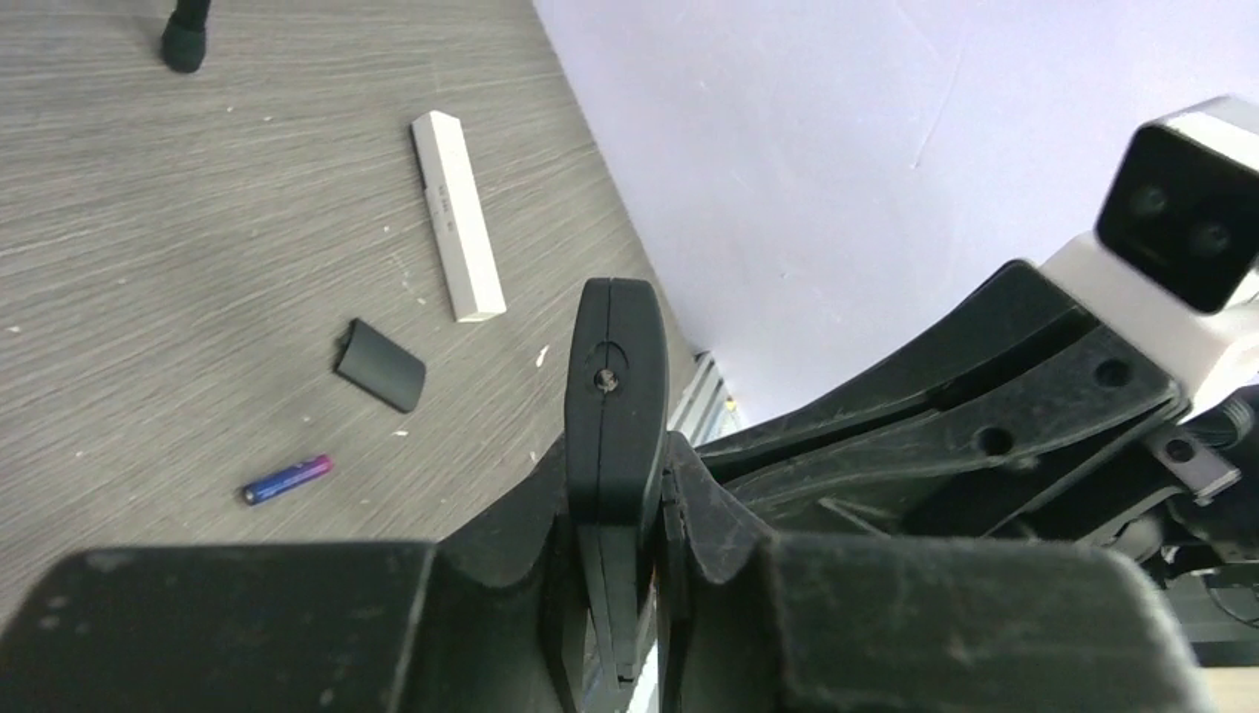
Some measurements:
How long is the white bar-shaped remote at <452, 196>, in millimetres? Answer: Around 155 millimetres long.
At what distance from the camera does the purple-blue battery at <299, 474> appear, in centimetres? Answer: About 32 centimetres.
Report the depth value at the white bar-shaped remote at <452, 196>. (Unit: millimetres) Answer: Approximately 455 millimetres.
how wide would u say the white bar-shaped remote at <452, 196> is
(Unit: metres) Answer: Somewhere near 0.04 metres.
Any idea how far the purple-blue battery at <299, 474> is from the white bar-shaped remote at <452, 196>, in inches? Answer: Looks like 9 inches.
